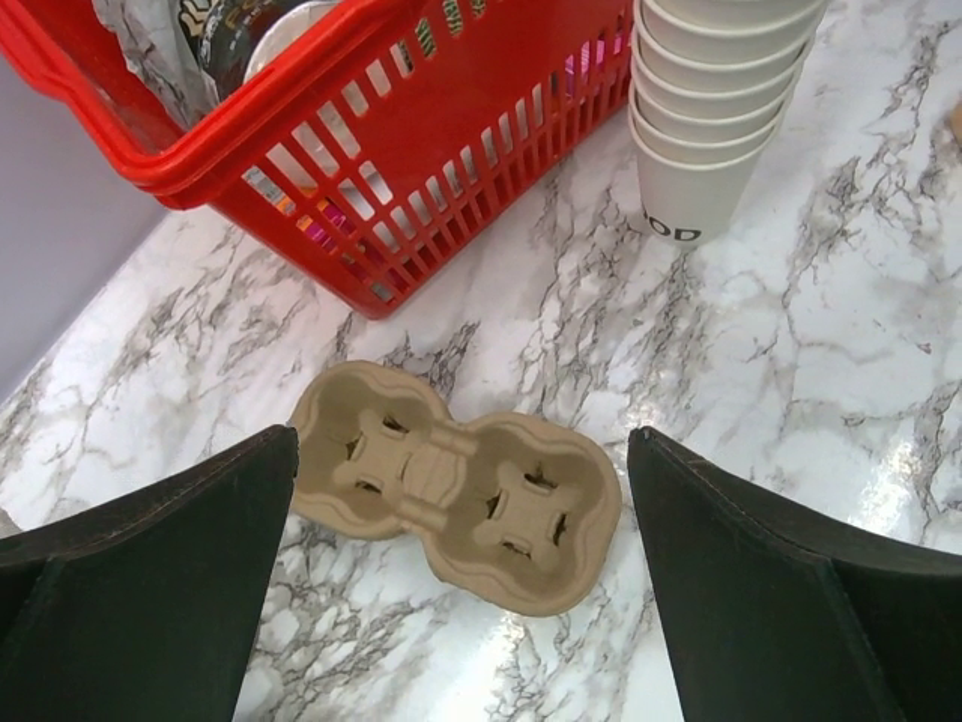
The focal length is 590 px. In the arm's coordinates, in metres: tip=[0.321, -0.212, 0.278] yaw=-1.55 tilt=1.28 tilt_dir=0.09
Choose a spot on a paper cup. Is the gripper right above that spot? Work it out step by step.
Paper cup: pixel (702, 44)
Spot straight below the gripper: (555, 543)
Offset right in the picture ≈ 0.093 m
Offset up in the picture ≈ 0.197 m
Picture right, in the arm's axes = (cos(yaw), sin(yaw)) = (cos(-1.55), sin(-1.55)) = (0.021, -1.000)
Picture up, in the arm's axes = (-sin(yaw), cos(yaw)) = (1.000, 0.021)
Move = offset right × picture right + offset up × picture up = 0.093 × (0.021, -1.000) + 0.197 × (1.000, 0.021) = (0.199, -0.089) m
Target = tip + move = (0.321, -0.212) + (0.199, -0.089) = (0.520, -0.301) m
Length of the move = √(0.199² + (-0.089)²) = 0.218 m
Lined up (within 0.02 m)? 0.218 ≥ 0.02, so no
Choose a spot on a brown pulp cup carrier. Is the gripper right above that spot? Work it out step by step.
Brown pulp cup carrier: pixel (508, 497)
Spot straight below the gripper: (555, 543)
Offset right in the picture ≈ -0.028 m
Offset up in the picture ≈ 0.030 m
Picture right, in the arm's axes = (cos(yaw), sin(yaw)) = (cos(-1.55), sin(-1.55)) = (0.021, -1.000)
Picture up, in the arm's axes = (-sin(yaw), cos(yaw)) = (1.000, 0.021)
Move = offset right × picture right + offset up × picture up = -0.028 × (0.021, -1.000) + 0.030 × (1.000, 0.021) = (0.029, 0.029) m
Target = tip + move = (0.321, -0.212) + (0.029, 0.029) = (0.350, -0.183) m
Length of the move = √(0.029² + 0.029²) = 0.041 m
Lined up (within 0.02 m)? 0.041 ≥ 0.02, so no
